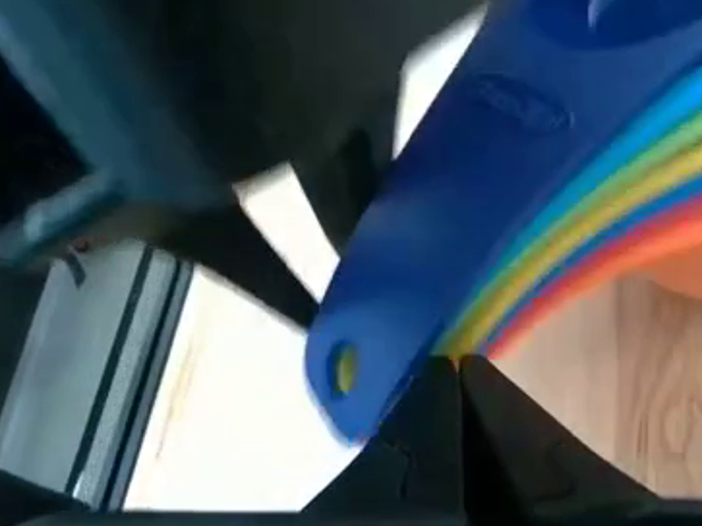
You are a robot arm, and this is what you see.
> If I'm looking through this camera, how far away is pixel <644, 441>?
5 inches
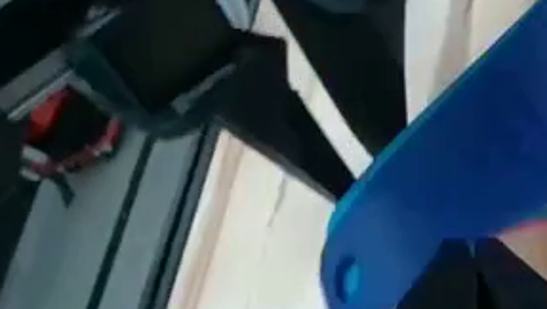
> If I'm looking through this camera, how far away is pixel <307, 201>?
A. 6 inches
B. 10 inches
B
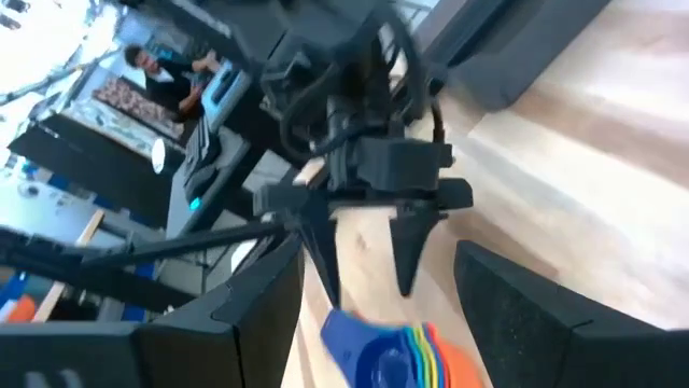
> If I'm looking through this camera, how far away is pixel <424, 269>?
A. 25 inches
B. 46 inches
C. 14 inches
D. 7 inches
C
